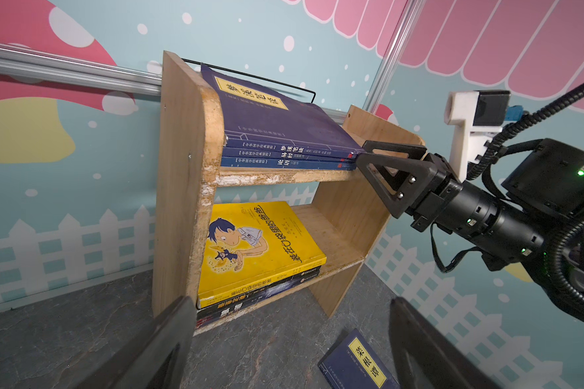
(1) If the yellow book located at [260, 247] were moved across to the opposite side of the gripper, which way would it go in the image, right or left?
Solution: right
(2) If you cropped rows off the top of the photo one at a time, which of the yellow book located at [260, 247] or the top navy book located at [269, 121] would disappear first?
Solution: the top navy book
(3) Suppose the yellow book located at [260, 247] and the top navy book located at [269, 121] were aligned directly in front of the lens, one behind the other. Which would be hidden, the yellow book located at [260, 247] or the top navy book located at [269, 121]?
Solution: the yellow book
(4) To drag a selection box from the center of the yellow book located at [260, 247] to the center of the top navy book located at [269, 121] in top-origin pixel coordinates, would the y displacement be negative or positive?
Solution: negative
(5) In a depth visualization where nearer surfaces are drawn brighter, which would appear darker, the yellow book located at [260, 247] or the top navy book located at [269, 121]?
Solution: the yellow book
